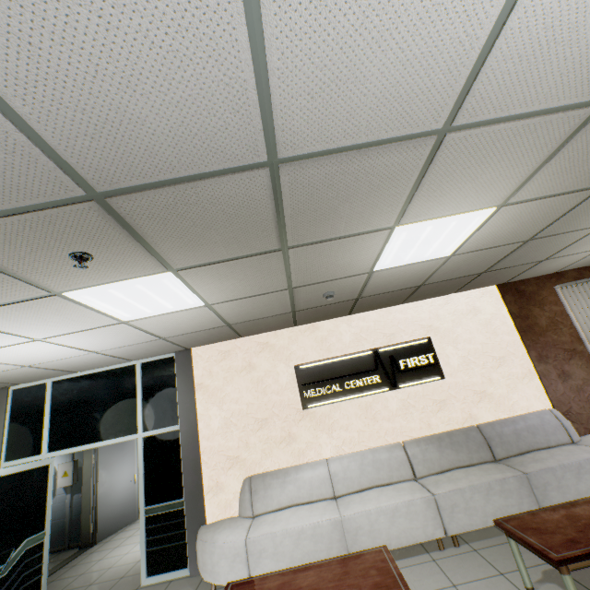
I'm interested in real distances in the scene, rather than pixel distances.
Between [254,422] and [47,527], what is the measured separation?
3.52m

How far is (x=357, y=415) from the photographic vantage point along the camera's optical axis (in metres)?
4.90

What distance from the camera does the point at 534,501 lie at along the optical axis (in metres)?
3.67

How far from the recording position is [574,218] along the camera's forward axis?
329 centimetres

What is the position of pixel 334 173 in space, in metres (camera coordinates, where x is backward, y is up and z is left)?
(-1.84, 0.76, -0.24)

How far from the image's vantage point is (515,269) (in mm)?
4824

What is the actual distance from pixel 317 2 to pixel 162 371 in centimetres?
551

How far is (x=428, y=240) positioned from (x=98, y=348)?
4.54m

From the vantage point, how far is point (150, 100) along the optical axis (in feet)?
3.99

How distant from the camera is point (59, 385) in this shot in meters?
5.30

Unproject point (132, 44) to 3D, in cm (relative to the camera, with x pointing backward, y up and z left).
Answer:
(-103, 87, 57)

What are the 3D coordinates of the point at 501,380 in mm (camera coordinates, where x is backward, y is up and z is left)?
(-5012, -1449, -3516)

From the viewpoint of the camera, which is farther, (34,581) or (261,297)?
(34,581)

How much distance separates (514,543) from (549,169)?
11.1 ft

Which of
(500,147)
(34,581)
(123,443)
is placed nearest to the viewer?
(500,147)

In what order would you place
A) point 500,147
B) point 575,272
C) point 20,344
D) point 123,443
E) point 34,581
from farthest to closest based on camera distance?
point 123,443, point 575,272, point 34,581, point 20,344, point 500,147

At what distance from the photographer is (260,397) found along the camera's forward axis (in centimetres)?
505

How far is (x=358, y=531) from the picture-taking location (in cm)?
362

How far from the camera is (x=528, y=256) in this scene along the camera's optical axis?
430 centimetres

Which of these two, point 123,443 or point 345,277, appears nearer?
point 345,277

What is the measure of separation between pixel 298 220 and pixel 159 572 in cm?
550

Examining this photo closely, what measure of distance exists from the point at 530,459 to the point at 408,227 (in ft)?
12.8

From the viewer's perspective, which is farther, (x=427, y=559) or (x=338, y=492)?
(x=338, y=492)
